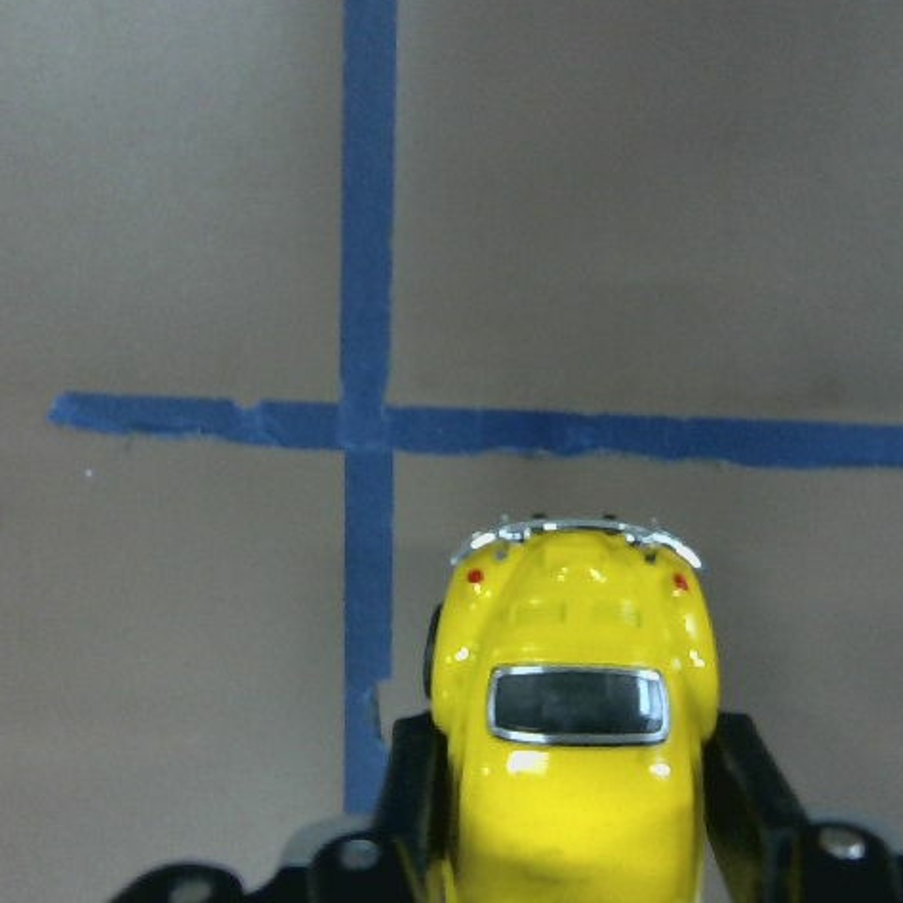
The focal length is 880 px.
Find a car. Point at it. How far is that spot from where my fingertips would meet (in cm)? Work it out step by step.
Where the fingertips would meet: pixel (574, 770), depth: about 16.0 cm
Car: pixel (570, 721), depth: about 12.8 cm
Ahead = object depth - fingertip depth = 12.8 - 16.0 = -3.2 cm
Right of the fingertips: about -0.3 cm
Down from the fingertips: about -1.9 cm
Straight-line distance = sqrt(ahead^2 + right^2 + down^2) = sqrt((-3.2)^2 + (-0.3)^2 + (-1.9)^2) = 3.7 cm
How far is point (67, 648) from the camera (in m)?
0.189
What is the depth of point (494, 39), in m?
0.165
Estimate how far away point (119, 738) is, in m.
0.192
